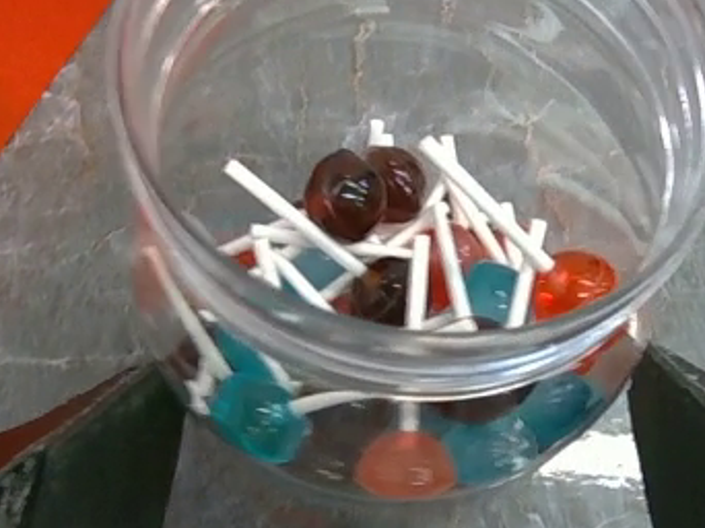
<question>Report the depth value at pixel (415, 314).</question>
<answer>I'd estimate 12.5 cm.</answer>
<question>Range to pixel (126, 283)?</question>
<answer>Roughly 20.5 cm.</answer>
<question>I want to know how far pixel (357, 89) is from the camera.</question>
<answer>Depth: 23.0 cm.</answer>
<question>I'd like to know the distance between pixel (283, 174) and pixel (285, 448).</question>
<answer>Looks like 11.4 cm.</answer>
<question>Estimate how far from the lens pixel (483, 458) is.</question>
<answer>11.8 cm from the camera.</answer>
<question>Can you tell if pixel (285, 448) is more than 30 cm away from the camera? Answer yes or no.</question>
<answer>no</answer>
